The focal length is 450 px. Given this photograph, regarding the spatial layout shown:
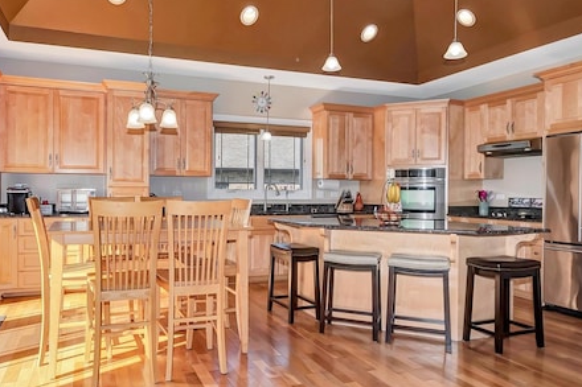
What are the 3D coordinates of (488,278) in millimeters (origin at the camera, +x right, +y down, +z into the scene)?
(1576, 674, 3884)

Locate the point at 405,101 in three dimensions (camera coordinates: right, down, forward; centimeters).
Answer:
(180, -149, 735)

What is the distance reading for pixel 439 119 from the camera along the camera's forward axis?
626 centimetres

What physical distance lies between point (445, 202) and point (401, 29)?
2358 mm

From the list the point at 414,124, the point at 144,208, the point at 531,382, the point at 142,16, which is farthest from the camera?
the point at 414,124

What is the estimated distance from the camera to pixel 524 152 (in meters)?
5.58

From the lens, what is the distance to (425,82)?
6349 mm

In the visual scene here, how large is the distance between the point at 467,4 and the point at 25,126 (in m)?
5.02

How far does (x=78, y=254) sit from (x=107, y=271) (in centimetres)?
235

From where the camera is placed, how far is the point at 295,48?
5457mm

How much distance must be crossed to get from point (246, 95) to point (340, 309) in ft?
11.2

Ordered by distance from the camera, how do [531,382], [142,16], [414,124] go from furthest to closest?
[414,124] → [142,16] → [531,382]

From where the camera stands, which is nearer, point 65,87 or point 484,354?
point 484,354

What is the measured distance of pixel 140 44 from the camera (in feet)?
15.3

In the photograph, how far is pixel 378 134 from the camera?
666 centimetres

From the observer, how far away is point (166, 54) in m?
4.90

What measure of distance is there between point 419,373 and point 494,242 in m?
1.45

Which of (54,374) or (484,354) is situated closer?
(54,374)

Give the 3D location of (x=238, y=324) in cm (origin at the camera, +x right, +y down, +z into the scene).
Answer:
(-40, 97, 338)

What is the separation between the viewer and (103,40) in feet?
14.9

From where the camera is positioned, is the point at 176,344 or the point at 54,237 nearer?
the point at 54,237

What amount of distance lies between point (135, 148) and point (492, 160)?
15.0 feet

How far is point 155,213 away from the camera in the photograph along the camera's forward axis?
106 inches
